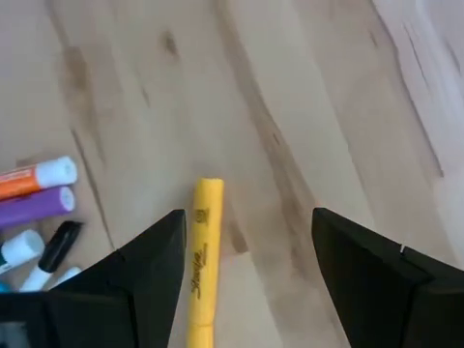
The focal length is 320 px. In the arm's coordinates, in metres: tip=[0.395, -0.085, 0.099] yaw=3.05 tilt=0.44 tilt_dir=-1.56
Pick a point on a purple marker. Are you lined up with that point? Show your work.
Purple marker: at (14, 212)
Spot straight below the gripper: (249, 211)
Offset right in the picture ≈ -0.151 m
Offset up in the picture ≈ -0.001 m
Picture right, in the arm's axes = (cos(yaw), sin(yaw)) = (cos(3.05), sin(3.05)) = (-0.996, 0.091)
Picture up, in the arm's axes = (-sin(yaw), cos(yaw)) = (-0.091, -0.996)
Move = offset right × picture right + offset up × picture up = -0.151 × (-0.996, 0.091) + (-0.001) × (-0.091, -0.996) = (0.150, -0.013) m
Goal = tip + move = (0.395, -0.085) + (0.150, -0.013) = (0.545, -0.098) m
Length of the move = √(0.150² + (-0.013)²) = 0.151 m
Lined up (within 0.02 m)? 0.151 ≥ 0.02, so no
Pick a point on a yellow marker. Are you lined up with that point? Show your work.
Yellow marker: at (210, 188)
Spot straight below the gripper: (249, 211)
Offset right in the picture ≈ -0.025 m
Offset up in the picture ≈ 0.015 m
Picture right, in the arm's axes = (cos(yaw), sin(yaw)) = (cos(3.05), sin(3.05)) = (-0.996, 0.091)
Picture up, in the arm's axes = (-sin(yaw), cos(yaw)) = (-0.091, -0.996)
Move = offset right × picture right + offset up × picture up = -0.025 × (-0.996, 0.091) + 0.015 × (-0.091, -0.996) = (0.024, -0.017) m
Goal = tip + move = (0.395, -0.085) + (0.024, -0.017) = (0.419, -0.102) m
Length of the move = √(0.024² + (-0.017)²) = 0.029 m
Lined up (within 0.02 m)? 0.029 ≥ 0.02, so no
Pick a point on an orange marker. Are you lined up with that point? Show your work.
Orange marker: at (52, 173)
Spot straight below the gripper: (249, 211)
Offset right in the picture ≈ -0.126 m
Offset up in the picture ≈ 0.024 m
Picture right, in the arm's axes = (cos(yaw), sin(yaw)) = (cos(3.05), sin(3.05)) = (-0.996, 0.091)
Picture up, in the arm's axes = (-sin(yaw), cos(yaw)) = (-0.091, -0.996)
Move = offset right × picture right + offset up × picture up = -0.126 × (-0.996, 0.091) + 0.024 × (-0.091, -0.996) = (0.123, -0.035) m
Goal = tip + move = (0.395, -0.085) + (0.123, -0.035) = (0.518, -0.120) m
Length of the move = √(0.123² + (-0.035)²) = 0.128 m
Lined up (within 0.02 m)? 0.128 ≥ 0.02, so no
